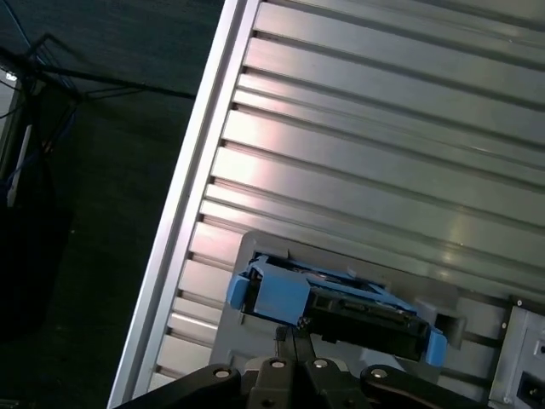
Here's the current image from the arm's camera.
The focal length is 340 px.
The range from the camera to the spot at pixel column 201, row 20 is 1.205 metres.
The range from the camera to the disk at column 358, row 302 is 0.186 metres.
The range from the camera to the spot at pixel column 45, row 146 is 1.143 metres.
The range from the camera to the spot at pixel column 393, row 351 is 0.179 metres.
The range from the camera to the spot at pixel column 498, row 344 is 0.323 metres.
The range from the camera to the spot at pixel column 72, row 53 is 1.229 metres.
